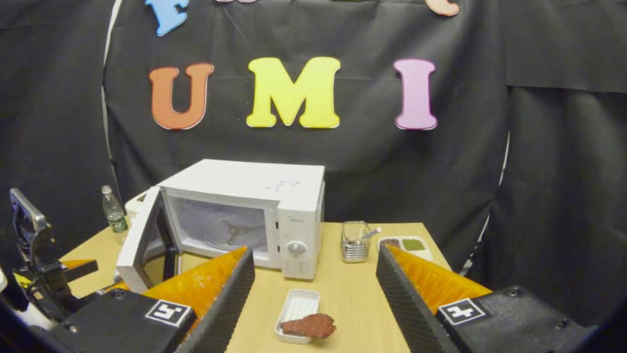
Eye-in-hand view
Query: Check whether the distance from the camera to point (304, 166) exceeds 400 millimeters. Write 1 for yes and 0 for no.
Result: 1
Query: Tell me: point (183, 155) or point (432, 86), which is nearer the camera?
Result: point (432, 86)
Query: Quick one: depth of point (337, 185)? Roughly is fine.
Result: ~978 millimeters
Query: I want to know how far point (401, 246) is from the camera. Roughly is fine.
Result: ~732 millimeters
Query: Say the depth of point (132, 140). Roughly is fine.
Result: ~880 millimeters
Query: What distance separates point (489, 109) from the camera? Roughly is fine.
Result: ~804 millimeters
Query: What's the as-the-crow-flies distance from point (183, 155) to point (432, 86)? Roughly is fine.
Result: ~1067 millimeters
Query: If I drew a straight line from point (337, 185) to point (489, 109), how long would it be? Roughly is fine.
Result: ~746 millimeters
